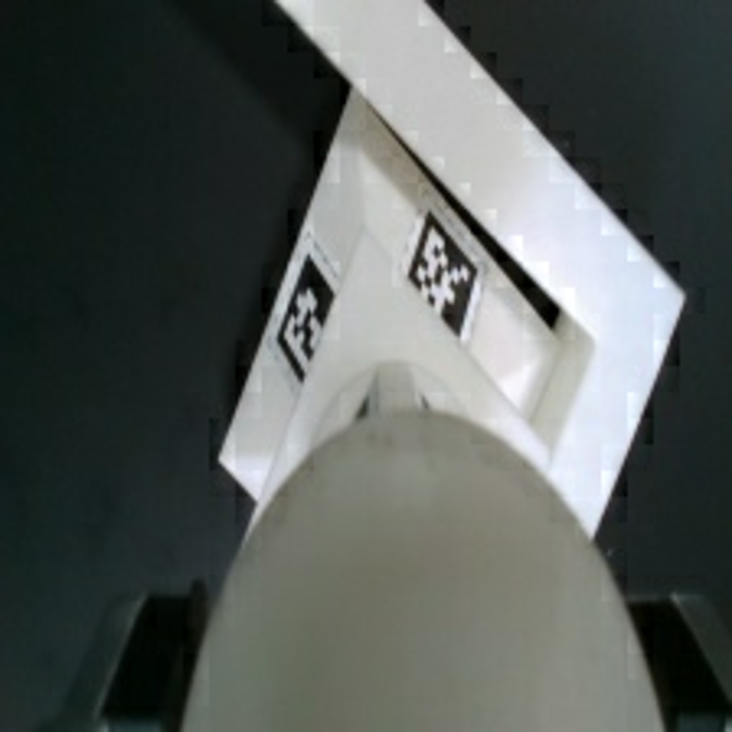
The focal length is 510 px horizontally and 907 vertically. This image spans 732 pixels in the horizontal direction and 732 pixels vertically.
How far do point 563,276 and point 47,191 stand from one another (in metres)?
0.173

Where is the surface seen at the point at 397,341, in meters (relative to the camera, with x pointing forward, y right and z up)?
(0.124, 0.006, 0.003)

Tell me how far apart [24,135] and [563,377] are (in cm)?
18.8

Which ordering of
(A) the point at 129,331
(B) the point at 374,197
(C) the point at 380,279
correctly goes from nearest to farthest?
1. (C) the point at 380,279
2. (B) the point at 374,197
3. (A) the point at 129,331

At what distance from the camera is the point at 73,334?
0.610 ft

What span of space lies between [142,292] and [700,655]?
17.3cm

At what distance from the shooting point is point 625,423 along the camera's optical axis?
6.50 inches

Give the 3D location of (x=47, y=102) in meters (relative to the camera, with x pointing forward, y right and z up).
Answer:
(0.175, -0.110, 0.049)

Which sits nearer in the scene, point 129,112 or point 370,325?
point 370,325

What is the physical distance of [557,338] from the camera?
7.07 inches

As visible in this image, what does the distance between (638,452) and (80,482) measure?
0.209 meters

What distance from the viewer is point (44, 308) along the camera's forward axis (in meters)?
0.185

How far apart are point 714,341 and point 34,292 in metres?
0.246

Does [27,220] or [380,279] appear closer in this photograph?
[380,279]

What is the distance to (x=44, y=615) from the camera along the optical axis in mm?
200

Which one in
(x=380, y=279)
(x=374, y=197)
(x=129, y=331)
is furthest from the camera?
(x=129, y=331)

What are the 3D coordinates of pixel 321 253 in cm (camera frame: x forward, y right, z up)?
(16.9, -1.6, 2.0)

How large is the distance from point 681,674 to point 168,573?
172mm

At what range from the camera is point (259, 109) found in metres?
0.177

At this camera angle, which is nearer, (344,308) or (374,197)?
(344,308)

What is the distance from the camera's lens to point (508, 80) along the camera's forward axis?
0.177 meters

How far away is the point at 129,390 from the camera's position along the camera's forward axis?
0.620ft

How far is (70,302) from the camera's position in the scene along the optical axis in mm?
184
